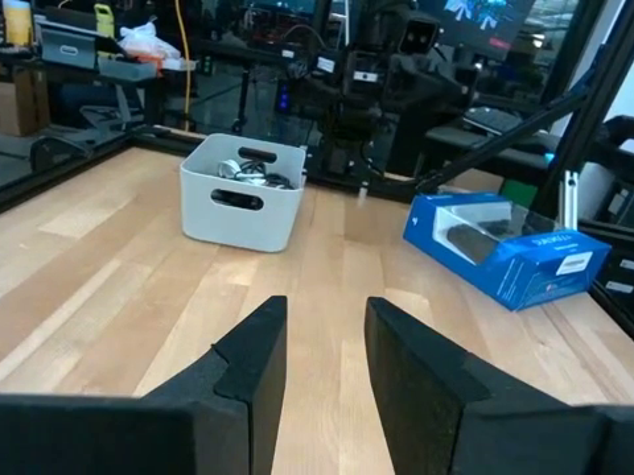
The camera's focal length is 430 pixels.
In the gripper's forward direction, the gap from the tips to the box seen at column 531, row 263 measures 0.324 m.
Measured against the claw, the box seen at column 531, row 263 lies right.
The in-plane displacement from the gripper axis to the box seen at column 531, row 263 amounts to 0.250 m to the right and 0.121 m down.
